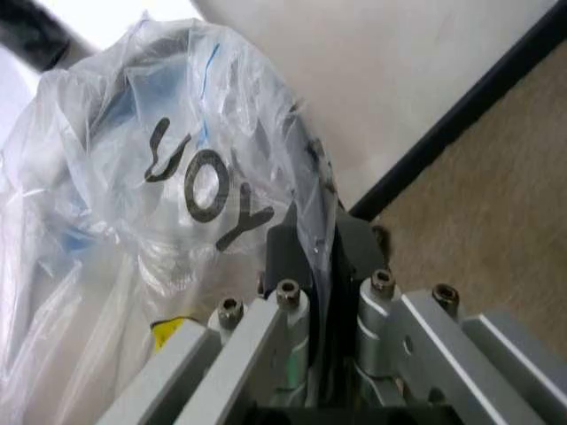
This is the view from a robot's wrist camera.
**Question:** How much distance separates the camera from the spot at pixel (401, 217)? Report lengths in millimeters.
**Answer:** About 529mm

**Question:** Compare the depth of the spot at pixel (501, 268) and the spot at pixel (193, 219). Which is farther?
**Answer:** The spot at pixel (501, 268)

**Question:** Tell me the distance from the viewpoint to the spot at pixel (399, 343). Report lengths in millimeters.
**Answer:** About 80mm

